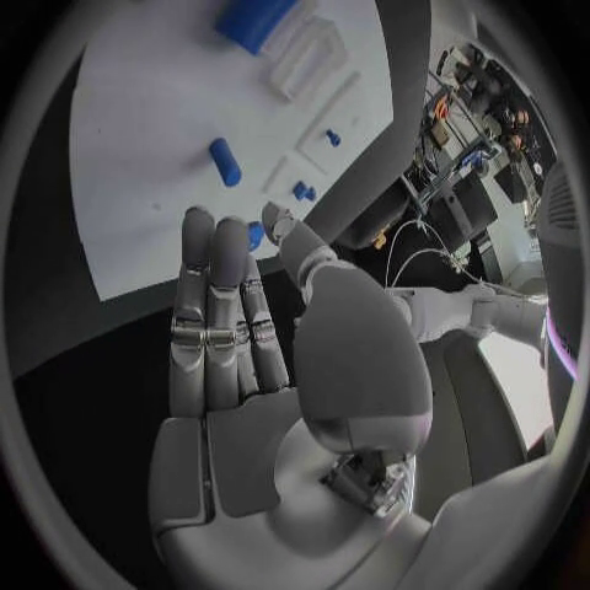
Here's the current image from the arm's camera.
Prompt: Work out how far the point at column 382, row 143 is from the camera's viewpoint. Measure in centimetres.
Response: 27.3 cm.

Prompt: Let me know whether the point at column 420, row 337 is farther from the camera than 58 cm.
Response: No.

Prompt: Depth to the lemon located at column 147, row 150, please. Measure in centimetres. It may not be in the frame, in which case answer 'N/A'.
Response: N/A

